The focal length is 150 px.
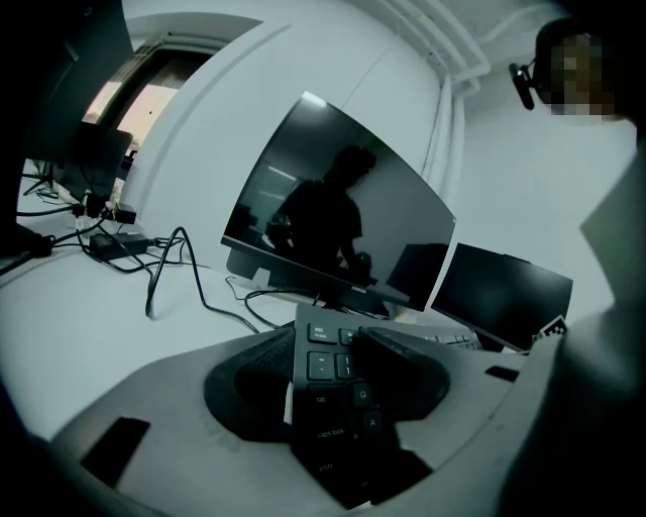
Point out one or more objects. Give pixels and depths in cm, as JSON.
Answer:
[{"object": "keyboard", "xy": [334, 369], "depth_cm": 8.2}]

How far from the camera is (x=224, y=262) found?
386mm

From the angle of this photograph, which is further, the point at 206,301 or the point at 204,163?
the point at 204,163

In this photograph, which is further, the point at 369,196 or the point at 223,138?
the point at 223,138

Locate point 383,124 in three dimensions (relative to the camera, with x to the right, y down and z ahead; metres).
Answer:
(0.266, -0.621, 0.553)

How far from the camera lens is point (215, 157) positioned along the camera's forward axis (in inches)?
13.94

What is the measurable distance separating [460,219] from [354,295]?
2.935 feet

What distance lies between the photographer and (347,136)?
0.277m

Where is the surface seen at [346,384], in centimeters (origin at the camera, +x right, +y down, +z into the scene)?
(1.3, 7.8, 7.8)

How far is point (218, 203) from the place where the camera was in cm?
38.8

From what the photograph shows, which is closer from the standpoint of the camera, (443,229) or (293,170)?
(293,170)

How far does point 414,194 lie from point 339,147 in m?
0.234

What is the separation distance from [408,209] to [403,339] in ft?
1.259

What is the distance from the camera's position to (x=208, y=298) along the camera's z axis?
23.2cm

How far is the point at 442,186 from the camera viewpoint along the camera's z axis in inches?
29.57

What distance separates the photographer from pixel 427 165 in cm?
65.2

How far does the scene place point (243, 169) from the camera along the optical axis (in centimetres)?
39.7

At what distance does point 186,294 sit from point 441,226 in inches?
26.76
